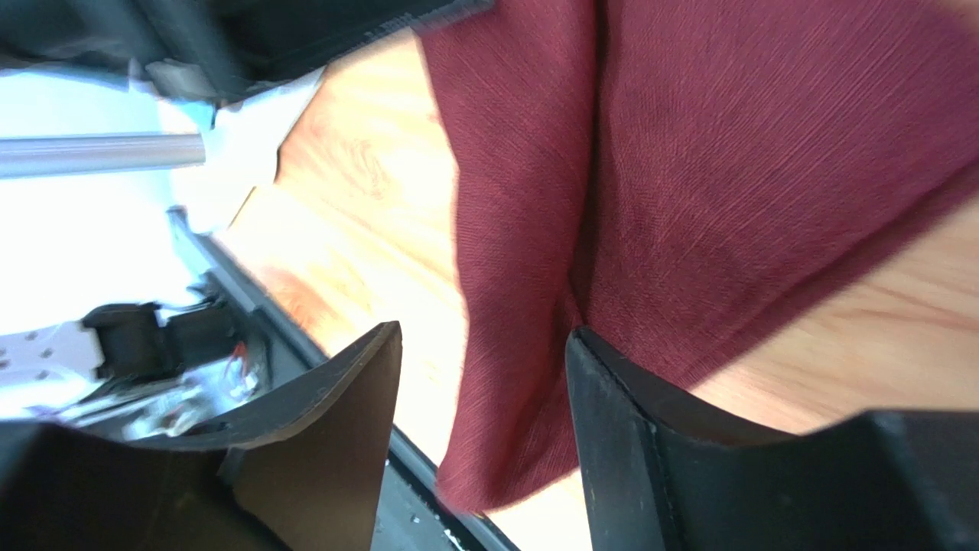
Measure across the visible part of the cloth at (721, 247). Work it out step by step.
Physical size ~ 12.6 cm
Edge pixels: (457, 256), (905, 241)
Apparent size = sqrt((905 - 457)**2 + (256 - 241)**2) = 448 px
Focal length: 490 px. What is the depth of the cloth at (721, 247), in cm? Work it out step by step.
Distance = focal length * physical size / apparent size = 490 * 12.6 / 448 = 13.8 cm
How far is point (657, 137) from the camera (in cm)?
15.2
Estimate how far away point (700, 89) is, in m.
0.139
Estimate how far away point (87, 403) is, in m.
0.447
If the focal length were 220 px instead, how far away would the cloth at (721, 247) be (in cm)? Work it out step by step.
Distance = focal length * physical size / apparent size = 220 * 12.6 / 448 = 6.2 cm
